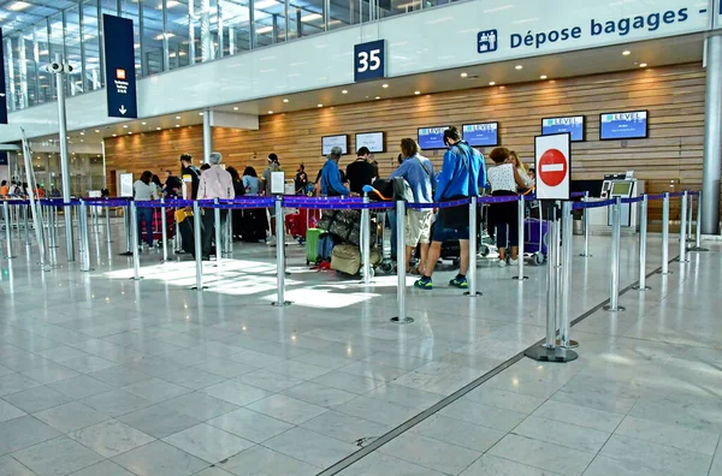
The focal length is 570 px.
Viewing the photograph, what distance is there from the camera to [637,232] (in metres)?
12.3

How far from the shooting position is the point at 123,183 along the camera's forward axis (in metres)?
8.93

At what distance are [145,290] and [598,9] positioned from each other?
9.18m

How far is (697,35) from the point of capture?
984 cm

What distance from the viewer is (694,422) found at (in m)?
2.59

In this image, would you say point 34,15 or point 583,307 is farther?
point 34,15

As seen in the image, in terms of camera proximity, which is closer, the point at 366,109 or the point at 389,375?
the point at 389,375

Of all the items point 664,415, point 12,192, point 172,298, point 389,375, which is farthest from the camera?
point 12,192

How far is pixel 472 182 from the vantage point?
6.08m

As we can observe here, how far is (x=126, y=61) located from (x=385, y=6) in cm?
863

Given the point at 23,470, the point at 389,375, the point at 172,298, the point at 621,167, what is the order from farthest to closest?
the point at 621,167
the point at 172,298
the point at 389,375
the point at 23,470

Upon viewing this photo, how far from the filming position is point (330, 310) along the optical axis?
5.16 metres

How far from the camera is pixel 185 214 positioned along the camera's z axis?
8.98 metres

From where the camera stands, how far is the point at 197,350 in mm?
3947

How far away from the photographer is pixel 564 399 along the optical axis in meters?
2.89

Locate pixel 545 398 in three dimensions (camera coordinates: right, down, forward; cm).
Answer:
(95, 82, 292)

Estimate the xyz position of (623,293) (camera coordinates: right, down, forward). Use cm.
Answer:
(261, 55, 564)

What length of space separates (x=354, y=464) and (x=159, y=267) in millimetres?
6679

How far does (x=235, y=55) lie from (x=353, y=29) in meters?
4.38

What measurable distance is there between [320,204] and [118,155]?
23348mm

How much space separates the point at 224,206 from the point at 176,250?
4034 millimetres

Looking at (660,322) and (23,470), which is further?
(660,322)

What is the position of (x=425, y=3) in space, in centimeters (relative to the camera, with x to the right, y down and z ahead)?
(144, -528, 1277)
